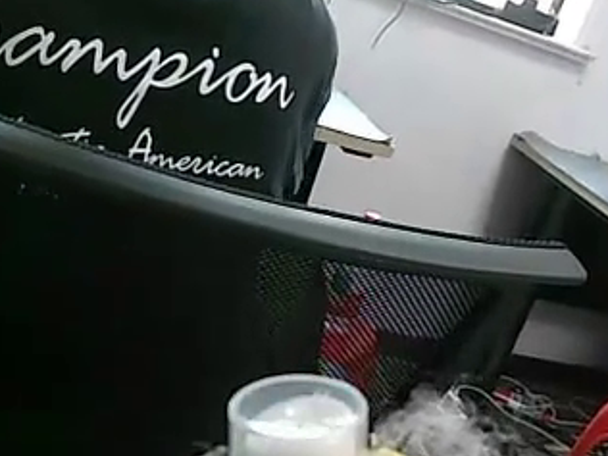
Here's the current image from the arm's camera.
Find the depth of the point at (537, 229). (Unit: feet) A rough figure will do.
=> 8
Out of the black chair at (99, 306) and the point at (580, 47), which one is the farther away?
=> point at (580, 47)
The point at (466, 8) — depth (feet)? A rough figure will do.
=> 7
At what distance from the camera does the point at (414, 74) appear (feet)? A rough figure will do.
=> 7
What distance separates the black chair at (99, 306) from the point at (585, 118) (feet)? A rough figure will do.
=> 7
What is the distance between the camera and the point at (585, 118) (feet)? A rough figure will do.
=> 8
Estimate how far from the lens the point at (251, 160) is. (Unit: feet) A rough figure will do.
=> 3
